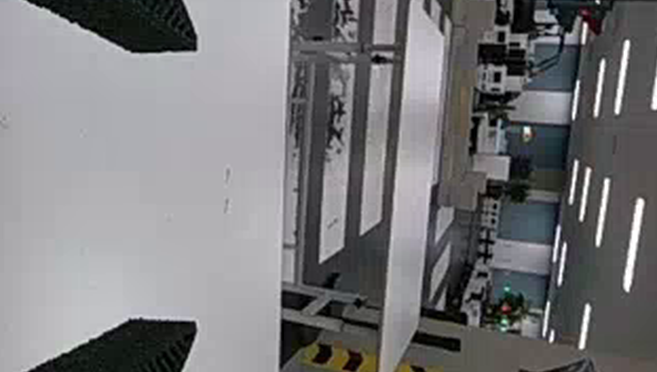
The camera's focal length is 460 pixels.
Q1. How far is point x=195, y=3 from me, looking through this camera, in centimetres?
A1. 46.6

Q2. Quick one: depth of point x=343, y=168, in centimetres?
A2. 294.2

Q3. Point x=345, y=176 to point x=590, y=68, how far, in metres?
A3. 8.946

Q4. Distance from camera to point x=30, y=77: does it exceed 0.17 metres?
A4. Yes

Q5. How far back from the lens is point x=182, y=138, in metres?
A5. 0.474

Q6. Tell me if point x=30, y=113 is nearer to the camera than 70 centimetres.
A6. Yes

